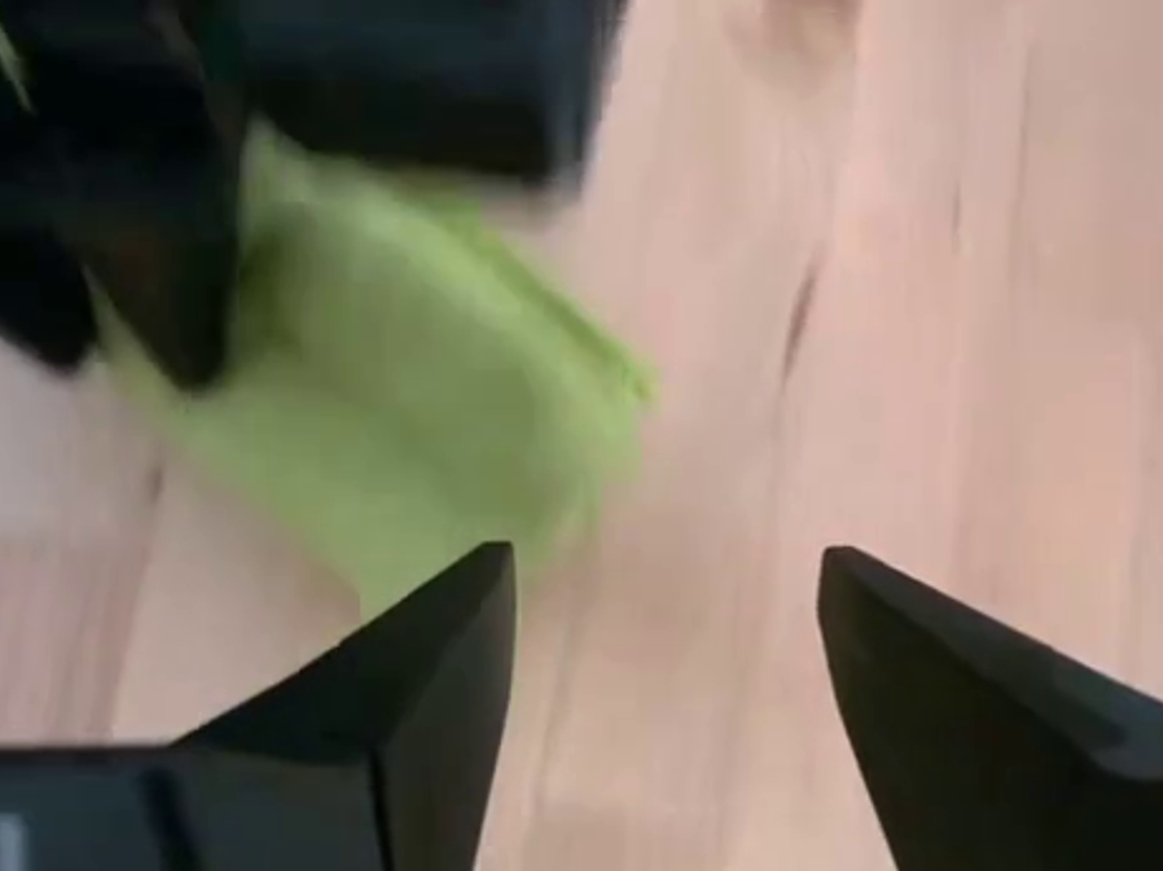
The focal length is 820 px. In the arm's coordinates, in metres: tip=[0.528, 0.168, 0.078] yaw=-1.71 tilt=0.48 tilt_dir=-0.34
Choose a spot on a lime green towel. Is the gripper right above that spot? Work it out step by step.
Lime green towel: pixel (419, 416)
Where the gripper would land: (610, 576)
Gap right in the image ≈ -0.043 m
Gap up in the image ≈ 0.035 m
Image right, in the arm's axes = (cos(yaw), sin(yaw)) = (cos(-1.71), sin(-1.71)) = (-0.139, -0.990)
Image up, in the arm's axes = (-sin(yaw), cos(yaw)) = (0.990, -0.139)
Move = gap right × image right + gap up × image up = -0.043 × (-0.139, -0.990) + 0.035 × (0.990, -0.139) = (0.041, 0.038) m
Target = tip + move = (0.528, 0.168) + (0.041, 0.038) = (0.569, 0.206) m
Length of the move = √(0.041² + 0.038²) = 0.056 m
Lined up (within 0.02 m)? 0.056 ≥ 0.02, so no
